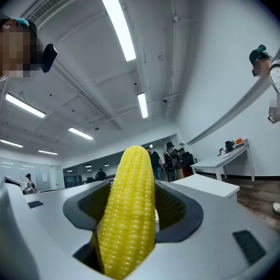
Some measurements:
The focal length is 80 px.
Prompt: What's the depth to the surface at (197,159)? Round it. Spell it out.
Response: Three hundred seventeen centimetres.

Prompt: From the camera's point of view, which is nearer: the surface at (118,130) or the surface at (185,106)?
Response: The surface at (185,106).

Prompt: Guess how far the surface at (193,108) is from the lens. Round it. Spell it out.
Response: Two hundred forty centimetres.

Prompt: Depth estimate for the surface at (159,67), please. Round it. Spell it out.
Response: One hundred ninety centimetres.

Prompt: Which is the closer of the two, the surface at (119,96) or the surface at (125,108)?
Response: The surface at (119,96).

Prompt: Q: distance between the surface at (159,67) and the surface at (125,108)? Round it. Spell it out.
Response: One hundred ninety-eight centimetres.

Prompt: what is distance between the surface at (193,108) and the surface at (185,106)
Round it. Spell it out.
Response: Forty-three centimetres.

